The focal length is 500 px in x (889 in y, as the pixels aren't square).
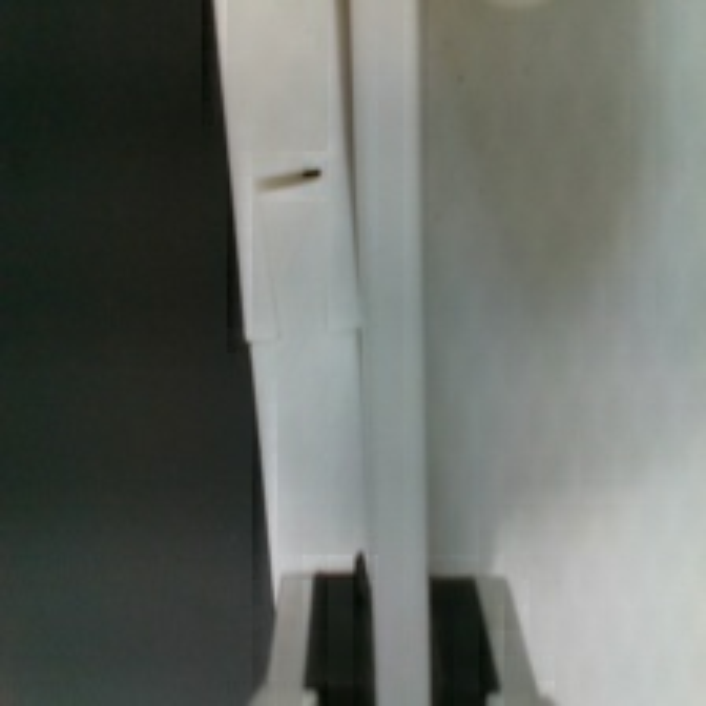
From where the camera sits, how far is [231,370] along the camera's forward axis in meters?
0.12

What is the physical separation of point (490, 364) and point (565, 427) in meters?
0.01

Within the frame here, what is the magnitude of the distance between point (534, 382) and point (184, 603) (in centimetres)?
9.8

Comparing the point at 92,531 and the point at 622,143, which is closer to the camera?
the point at 622,143

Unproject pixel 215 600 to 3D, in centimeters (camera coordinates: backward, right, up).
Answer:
(-13.4, -3.8, -3.8)

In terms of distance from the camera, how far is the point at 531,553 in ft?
0.31

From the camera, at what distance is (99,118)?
12.1cm

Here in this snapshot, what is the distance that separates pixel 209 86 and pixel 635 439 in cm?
9.7

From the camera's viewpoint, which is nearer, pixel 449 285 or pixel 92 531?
pixel 449 285

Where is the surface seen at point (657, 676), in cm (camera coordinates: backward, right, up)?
(-9.2, 5.5, -3.4)

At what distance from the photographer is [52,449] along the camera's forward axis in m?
0.14

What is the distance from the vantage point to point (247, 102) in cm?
8.6

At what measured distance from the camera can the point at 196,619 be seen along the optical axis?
0.14 metres

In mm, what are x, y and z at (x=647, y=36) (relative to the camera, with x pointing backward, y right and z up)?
(-80, 46, 28)

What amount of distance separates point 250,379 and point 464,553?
57 millimetres

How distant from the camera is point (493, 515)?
94 millimetres

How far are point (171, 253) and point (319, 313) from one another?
52 mm

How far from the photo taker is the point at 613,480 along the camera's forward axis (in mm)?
90

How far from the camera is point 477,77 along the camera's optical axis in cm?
8.5

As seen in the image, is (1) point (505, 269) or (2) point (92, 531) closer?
(1) point (505, 269)
